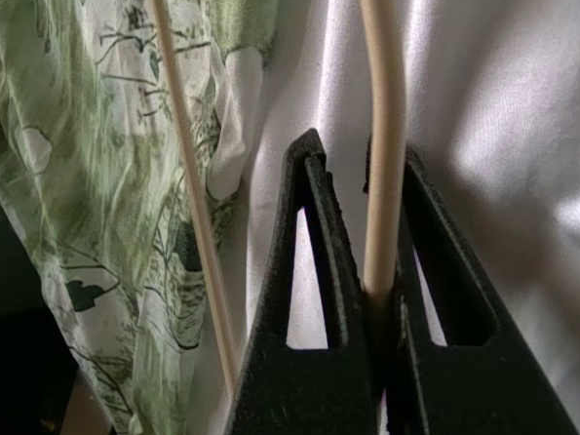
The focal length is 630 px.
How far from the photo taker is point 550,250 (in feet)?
0.308

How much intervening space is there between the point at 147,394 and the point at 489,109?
21.6 cm

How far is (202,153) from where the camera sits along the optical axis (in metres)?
0.173

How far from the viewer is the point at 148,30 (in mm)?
197

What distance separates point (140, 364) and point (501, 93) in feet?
0.677

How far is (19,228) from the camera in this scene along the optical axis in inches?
14.41

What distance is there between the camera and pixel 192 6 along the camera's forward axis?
0.174 metres

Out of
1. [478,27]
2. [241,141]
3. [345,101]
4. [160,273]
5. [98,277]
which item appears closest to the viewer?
[478,27]

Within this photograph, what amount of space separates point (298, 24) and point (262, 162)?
1.51 inches

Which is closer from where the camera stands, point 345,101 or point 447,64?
point 447,64

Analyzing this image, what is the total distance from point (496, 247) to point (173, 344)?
0.142 meters

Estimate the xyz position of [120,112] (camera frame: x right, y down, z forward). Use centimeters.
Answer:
(-6.1, -3.8, 22.5)

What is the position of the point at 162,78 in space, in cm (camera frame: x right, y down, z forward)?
(-4.1, -4.4, 19.8)

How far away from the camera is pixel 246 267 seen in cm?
17.9

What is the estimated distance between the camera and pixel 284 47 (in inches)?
5.31

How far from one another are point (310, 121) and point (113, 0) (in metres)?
0.106

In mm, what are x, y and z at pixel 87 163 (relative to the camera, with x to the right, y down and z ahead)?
(-85, -23, 264)

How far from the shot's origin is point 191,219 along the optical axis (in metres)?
0.181

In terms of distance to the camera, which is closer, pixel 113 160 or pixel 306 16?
pixel 306 16

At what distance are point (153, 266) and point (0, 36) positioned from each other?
12.7cm

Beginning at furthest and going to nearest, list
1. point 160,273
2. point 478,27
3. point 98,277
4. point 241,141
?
point 98,277 → point 160,273 → point 241,141 → point 478,27

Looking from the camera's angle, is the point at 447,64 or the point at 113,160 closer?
the point at 447,64

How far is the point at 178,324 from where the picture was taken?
8.14 inches
